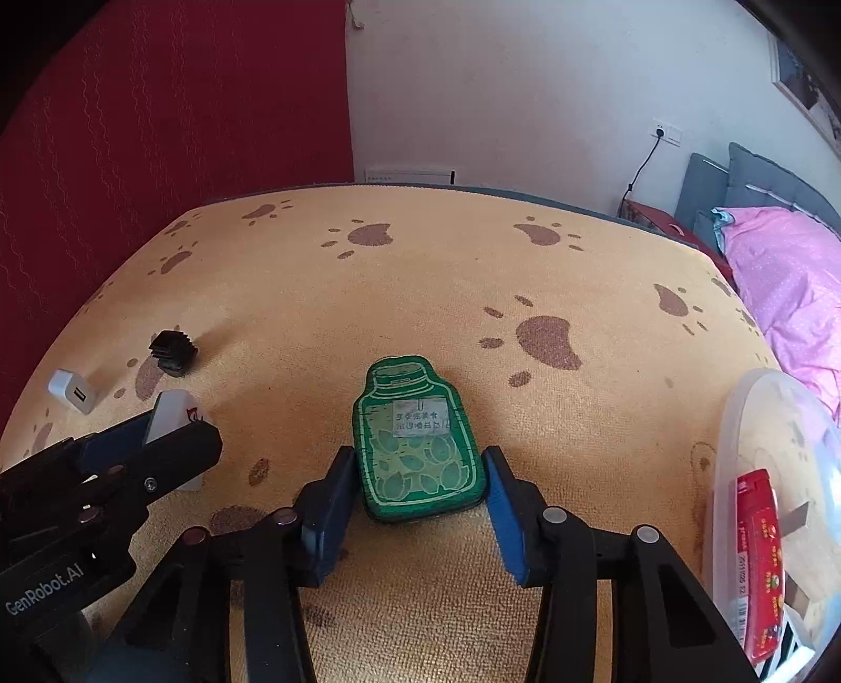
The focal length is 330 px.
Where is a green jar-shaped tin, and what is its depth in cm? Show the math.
Pixel: (416, 452)
Opposite edges: (354, 447), (470, 425)
Size in pixels = sqrt((470 - 354)^2 + (447 - 425)^2) = 118 px
Actual size: about 4.4 cm
Distance = focal length * actual size / size in pixels = 330 * 4.4 / 118 = 12.3 cm
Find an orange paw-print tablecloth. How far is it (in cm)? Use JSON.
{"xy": [473, 272], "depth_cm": 21.3}
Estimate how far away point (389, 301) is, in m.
0.193
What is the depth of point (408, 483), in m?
0.106
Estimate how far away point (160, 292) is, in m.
0.219
